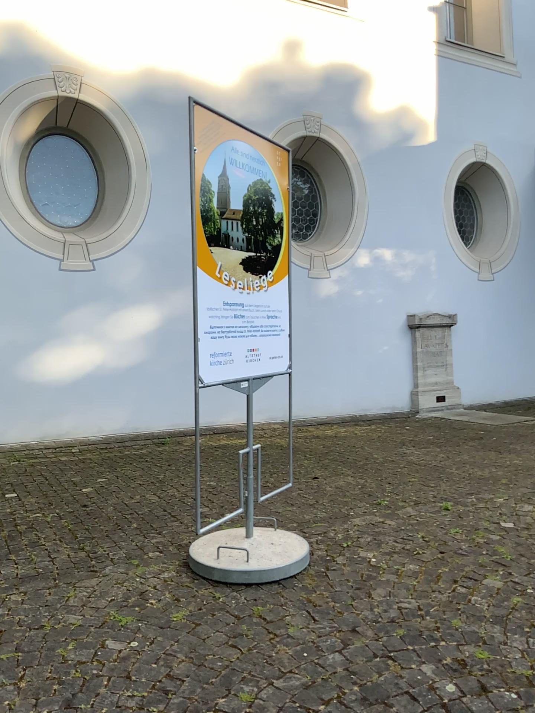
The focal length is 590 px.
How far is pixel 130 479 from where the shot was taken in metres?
4.99

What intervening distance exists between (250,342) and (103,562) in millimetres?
1386

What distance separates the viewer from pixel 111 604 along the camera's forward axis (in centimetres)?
261

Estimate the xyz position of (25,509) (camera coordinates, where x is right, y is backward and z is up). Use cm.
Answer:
(-166, -409, -111)

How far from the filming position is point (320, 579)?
2891 mm

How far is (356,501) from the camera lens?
421 centimetres

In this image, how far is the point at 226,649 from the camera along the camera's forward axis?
2.27m

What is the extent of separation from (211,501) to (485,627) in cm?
244

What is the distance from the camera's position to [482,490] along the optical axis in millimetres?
4477

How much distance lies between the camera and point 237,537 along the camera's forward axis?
3.18 meters

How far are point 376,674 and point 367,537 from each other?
4.47ft

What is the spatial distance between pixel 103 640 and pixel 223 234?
188 centimetres

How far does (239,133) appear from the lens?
2936 millimetres

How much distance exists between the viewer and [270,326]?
3.35m

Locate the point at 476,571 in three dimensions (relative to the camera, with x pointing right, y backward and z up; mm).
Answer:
(1052, -2967, -1113)

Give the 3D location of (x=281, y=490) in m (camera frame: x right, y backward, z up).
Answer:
(0.11, -4.47, -1.07)

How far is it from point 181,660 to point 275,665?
35 cm

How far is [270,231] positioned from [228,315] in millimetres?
615
